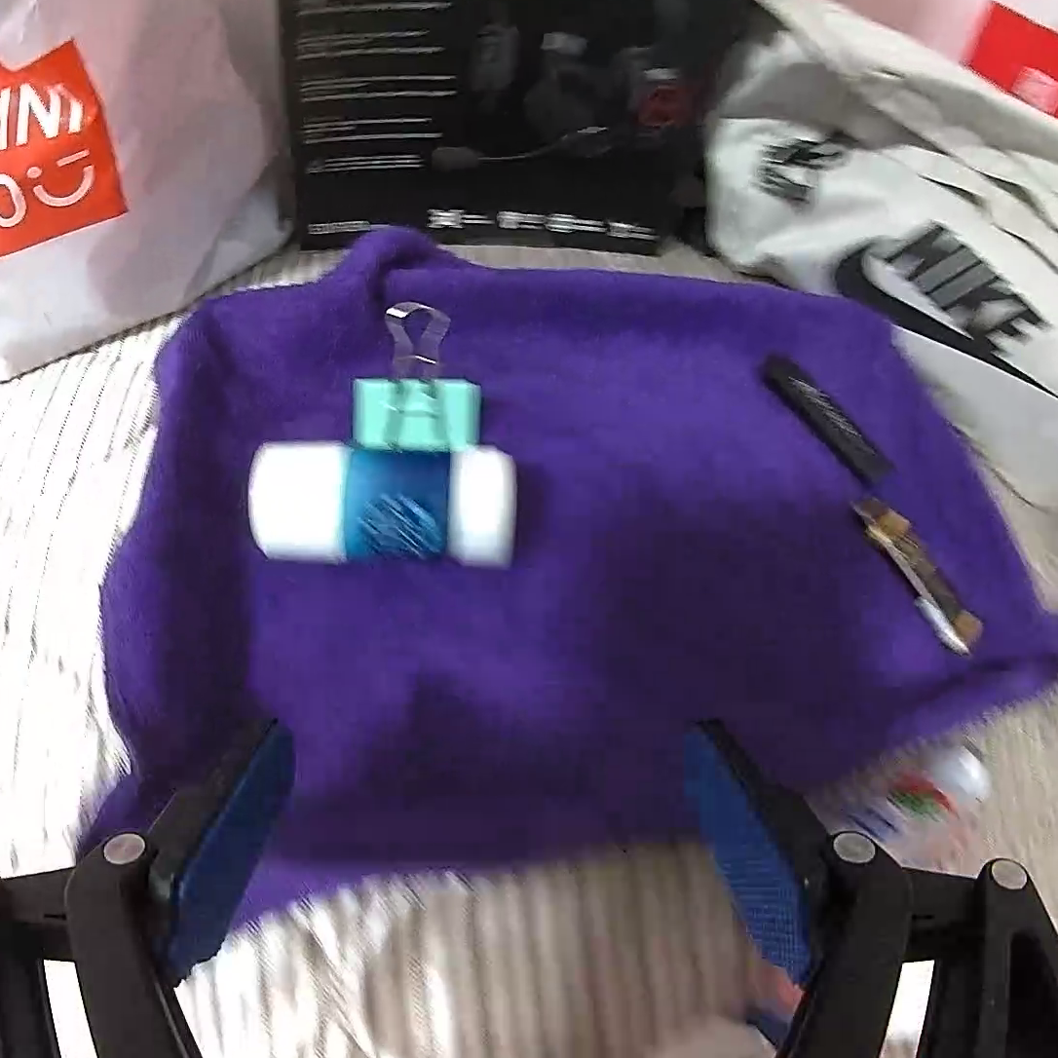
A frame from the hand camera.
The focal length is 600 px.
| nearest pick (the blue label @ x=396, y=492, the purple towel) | the blue label |
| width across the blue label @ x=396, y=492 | 0.031 metres |
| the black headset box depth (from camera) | 0.202 metres |
